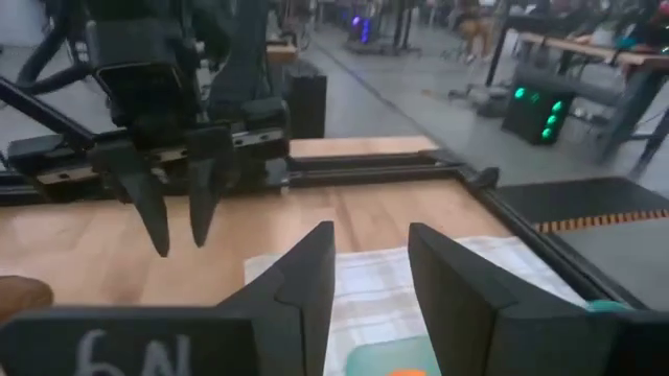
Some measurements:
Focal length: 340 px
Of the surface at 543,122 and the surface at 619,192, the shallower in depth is the surface at 619,192.
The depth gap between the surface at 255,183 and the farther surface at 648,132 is 2.36 m.
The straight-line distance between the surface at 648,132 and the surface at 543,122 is 0.88 m.
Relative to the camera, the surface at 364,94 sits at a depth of 3.83 m.
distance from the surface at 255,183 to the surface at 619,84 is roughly 3.36 m
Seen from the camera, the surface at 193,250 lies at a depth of 0.41 m.
